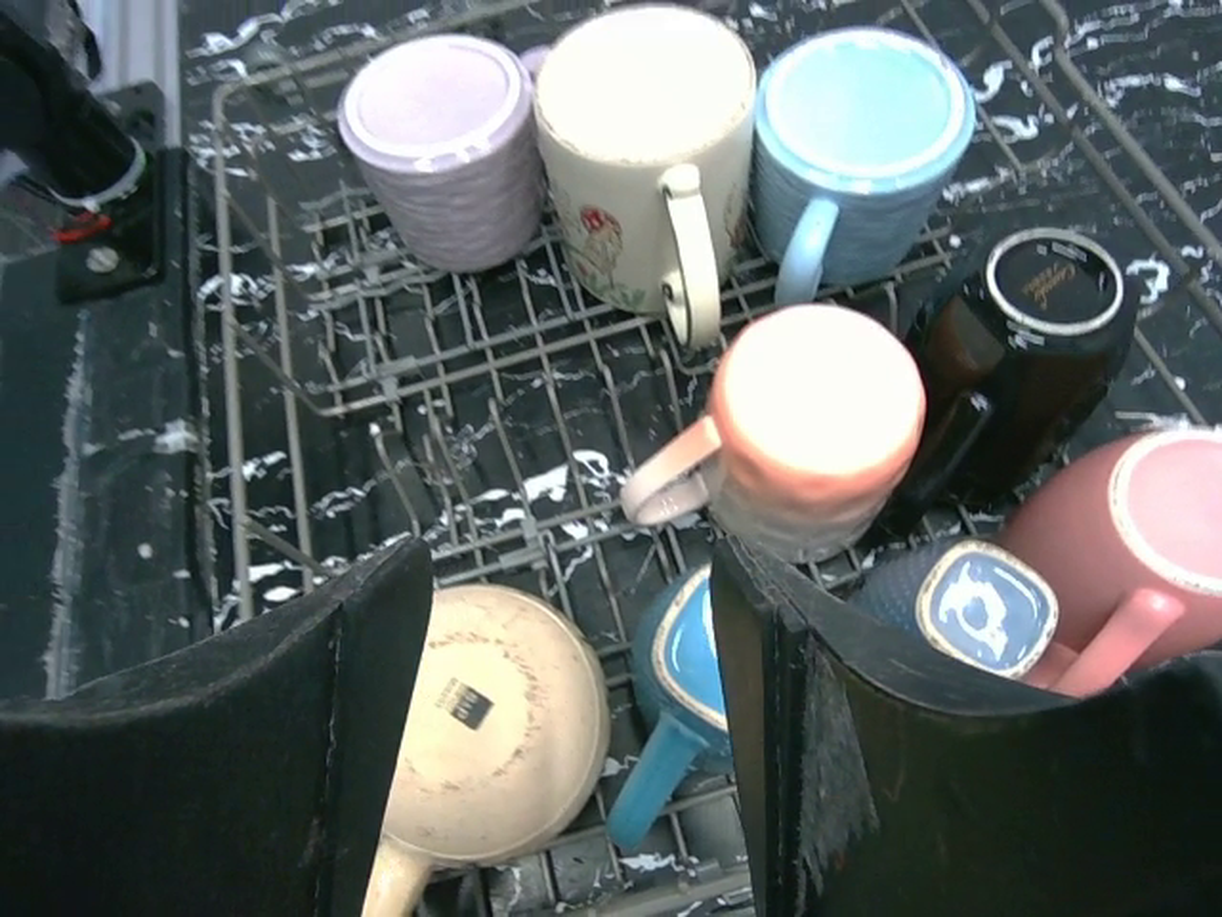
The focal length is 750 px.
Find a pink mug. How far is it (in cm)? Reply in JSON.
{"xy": [1121, 533], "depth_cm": 24.2}
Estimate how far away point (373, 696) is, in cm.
11.7
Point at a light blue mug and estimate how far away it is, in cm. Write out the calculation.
Position in the image: (863, 109)
Opposite edges: (755, 166), (957, 166)
Size in pixels = 957 - 755 = 202 px
True size ≈ 9.1 cm
Distance from the camera = focal length · true size / size in pixels = 750 · 9.1 / 202 = 33.8 cm
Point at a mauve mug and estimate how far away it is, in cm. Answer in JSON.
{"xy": [434, 115], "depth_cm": 37.6}
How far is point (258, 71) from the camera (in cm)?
56.2
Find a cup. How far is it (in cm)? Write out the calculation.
Position in the image: (646, 90)
Opposite edges: (546, 165), (748, 181)
Size in pixels = √((748 - 546)² + (181 - 165)²) = 203 px
True size ≈ 9.6 cm
Distance from the camera = focal length · true size / size in pixels = 750 · 9.6 / 203 = 35.5 cm
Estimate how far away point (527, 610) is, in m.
0.27
